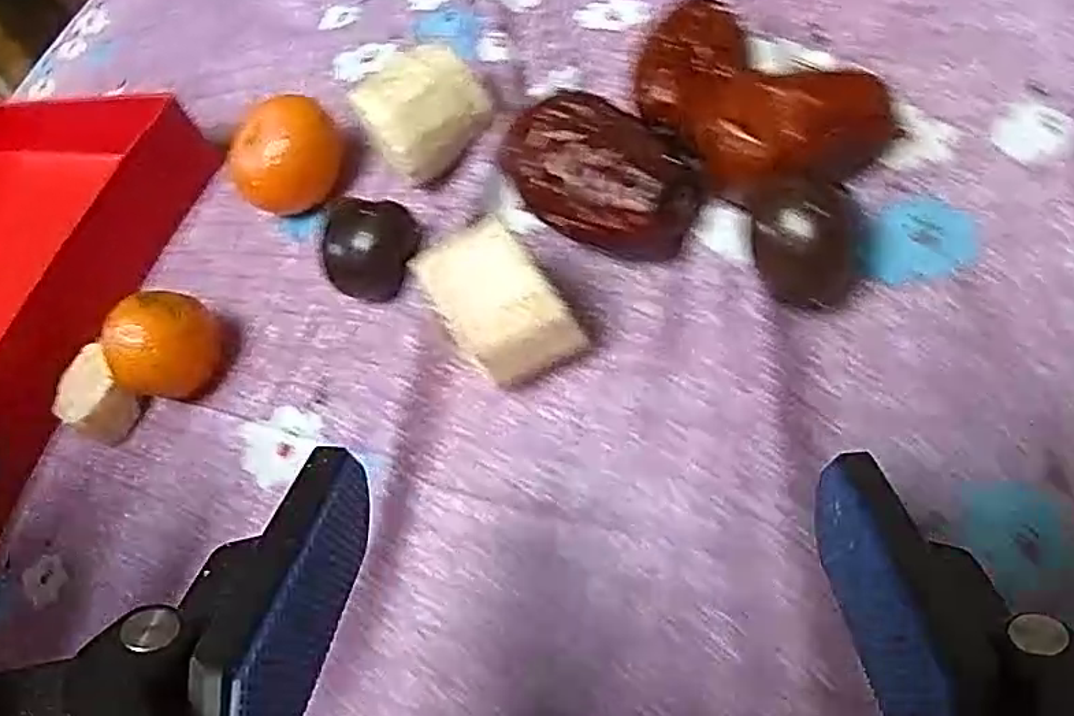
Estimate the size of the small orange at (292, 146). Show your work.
Real span ≈ 3.5 cm
Opposite edges: (262, 208), (315, 101)
Span in pixels = √((315 − 262)² + (208 − 101)²) = 119 px
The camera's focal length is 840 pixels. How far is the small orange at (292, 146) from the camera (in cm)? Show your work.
Depth = focal length × real span / span in pixels = 840 × 3.5 / 119 = 24.7 cm
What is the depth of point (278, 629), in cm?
7.9
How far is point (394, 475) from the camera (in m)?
0.175
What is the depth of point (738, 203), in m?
0.182
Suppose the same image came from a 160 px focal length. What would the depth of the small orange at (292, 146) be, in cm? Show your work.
Depth = focal length × real span / span in pixels = 160 × 3.5 / 119 = 4.7 cm
